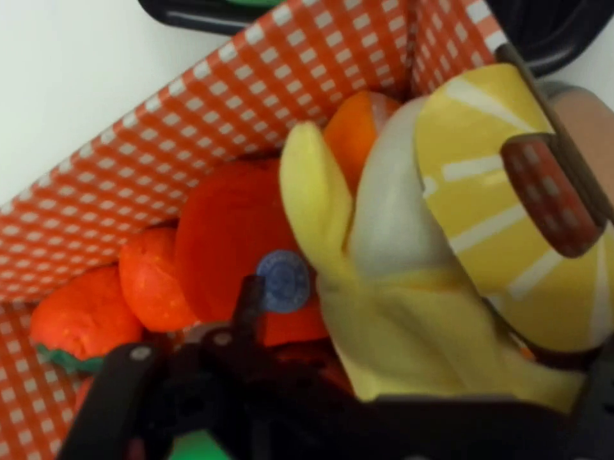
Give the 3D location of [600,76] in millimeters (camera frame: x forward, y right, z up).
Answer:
(222, 137, 72)

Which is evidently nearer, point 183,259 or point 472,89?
point 472,89

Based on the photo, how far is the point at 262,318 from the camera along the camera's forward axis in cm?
14.3

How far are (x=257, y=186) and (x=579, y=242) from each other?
0.11 metres

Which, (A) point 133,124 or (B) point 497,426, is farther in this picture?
(A) point 133,124

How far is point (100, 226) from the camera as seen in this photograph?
212mm

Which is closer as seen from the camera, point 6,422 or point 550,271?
point 550,271

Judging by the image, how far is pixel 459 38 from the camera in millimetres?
142

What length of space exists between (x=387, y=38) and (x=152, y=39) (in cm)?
17.4

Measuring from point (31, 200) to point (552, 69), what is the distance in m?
0.22

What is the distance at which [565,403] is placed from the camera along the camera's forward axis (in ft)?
0.39

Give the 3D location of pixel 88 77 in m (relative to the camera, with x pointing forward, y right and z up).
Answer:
(0.296, -0.139, 0.097)

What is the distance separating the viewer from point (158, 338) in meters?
0.26

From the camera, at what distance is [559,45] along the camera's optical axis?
20.2cm

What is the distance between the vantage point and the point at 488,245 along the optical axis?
0.397 feet

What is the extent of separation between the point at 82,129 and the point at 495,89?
0.861ft

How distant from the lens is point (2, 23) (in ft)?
1.02

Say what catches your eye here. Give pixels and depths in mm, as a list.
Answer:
- banana plushy (419, 332): 130 mm
- yellow cutout handle (483, 218): 121 mm
